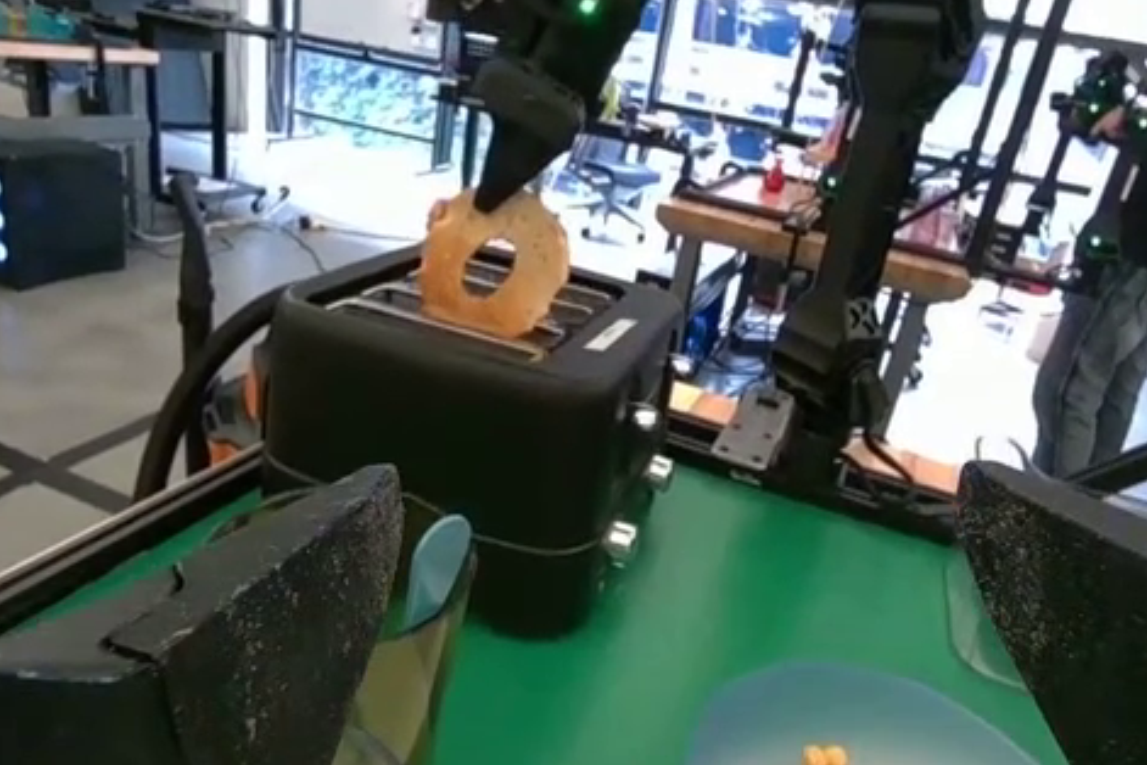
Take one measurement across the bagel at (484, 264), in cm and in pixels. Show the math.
Actual span: about 9.4 cm
Opposite edges: (422, 264), (568, 264)
Span in the image = 568 - 422 = 146 px
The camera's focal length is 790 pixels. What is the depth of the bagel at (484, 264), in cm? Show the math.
Depth = focal length * actual span / span in the image = 790 * 9.4 / 146 = 50.9 cm
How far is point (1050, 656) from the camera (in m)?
0.087
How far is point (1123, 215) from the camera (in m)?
1.877
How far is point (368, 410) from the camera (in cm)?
45.5
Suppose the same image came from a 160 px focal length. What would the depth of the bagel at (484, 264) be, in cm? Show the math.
Depth = focal length * actual span / span in the image = 160 * 9.4 / 146 = 10.3 cm
